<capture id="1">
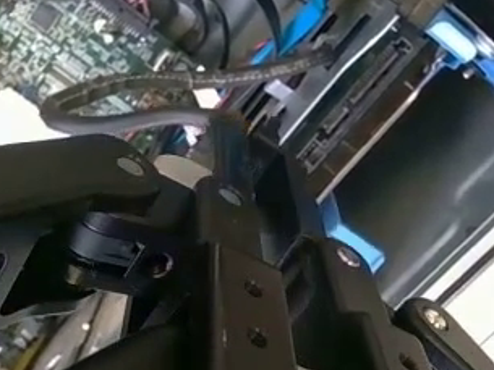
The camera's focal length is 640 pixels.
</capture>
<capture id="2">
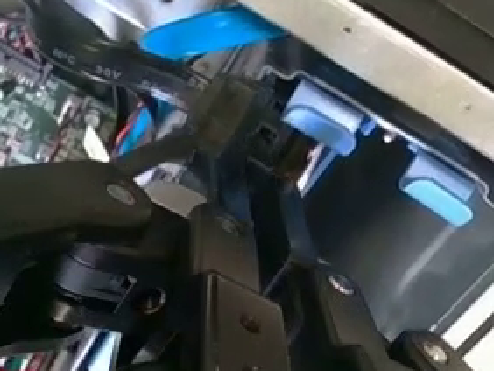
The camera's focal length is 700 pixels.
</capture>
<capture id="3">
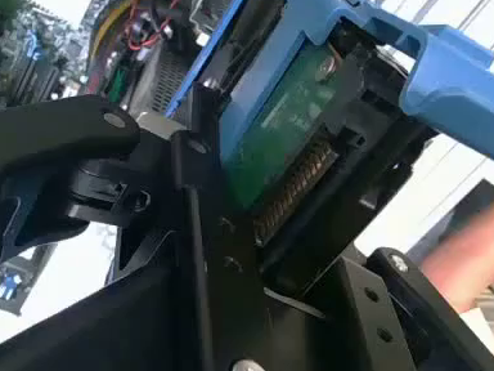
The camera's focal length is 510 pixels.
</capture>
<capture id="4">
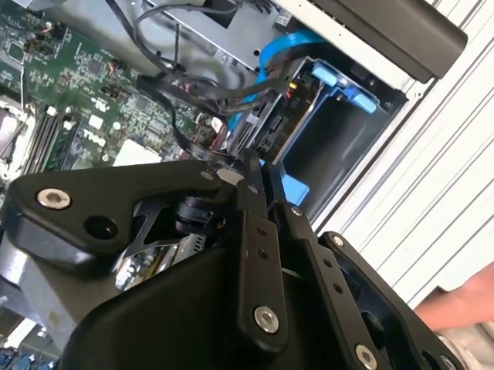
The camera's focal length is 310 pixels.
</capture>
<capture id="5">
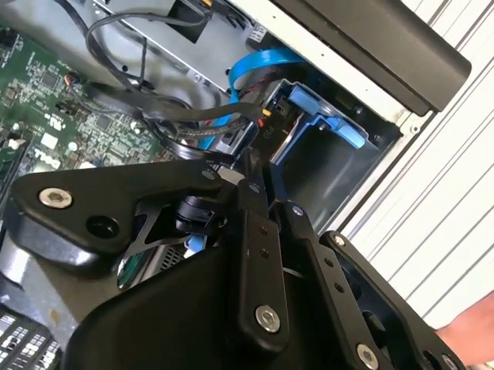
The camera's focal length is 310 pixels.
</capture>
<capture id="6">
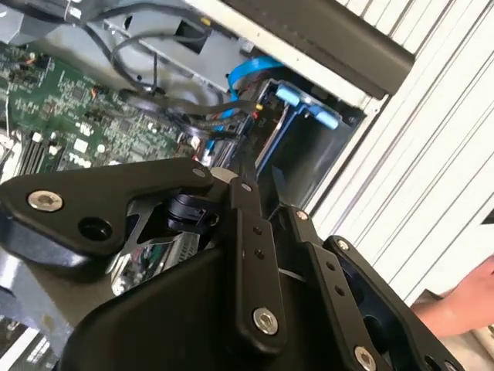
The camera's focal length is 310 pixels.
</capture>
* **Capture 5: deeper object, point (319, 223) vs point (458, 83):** point (319, 223)
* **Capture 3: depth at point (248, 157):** 12.0 centimeters
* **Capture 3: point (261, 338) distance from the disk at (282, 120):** 5.3 centimeters
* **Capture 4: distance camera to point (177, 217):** 10.9 centimeters
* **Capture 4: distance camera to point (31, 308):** 7.4 centimeters
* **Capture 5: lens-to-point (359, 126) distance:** 17.1 centimeters
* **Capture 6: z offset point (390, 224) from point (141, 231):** 30.4 centimeters
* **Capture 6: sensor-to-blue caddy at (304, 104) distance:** 23.0 centimeters
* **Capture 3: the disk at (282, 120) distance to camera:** 11.4 centimeters
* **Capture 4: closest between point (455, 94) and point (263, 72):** point (263, 72)
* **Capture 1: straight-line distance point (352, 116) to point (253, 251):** 11.3 centimeters
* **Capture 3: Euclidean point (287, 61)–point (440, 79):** 4.2 centimeters
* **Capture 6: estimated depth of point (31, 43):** 33.0 centimeters
